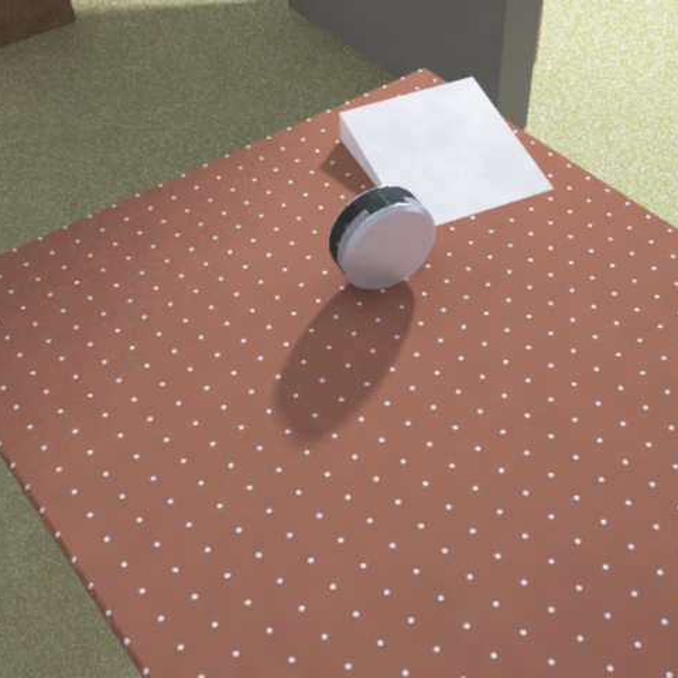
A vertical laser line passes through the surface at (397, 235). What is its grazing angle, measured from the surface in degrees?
0

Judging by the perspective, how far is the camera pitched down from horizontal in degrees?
46

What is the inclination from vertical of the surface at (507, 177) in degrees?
79

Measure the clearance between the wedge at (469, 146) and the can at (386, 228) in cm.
3.4

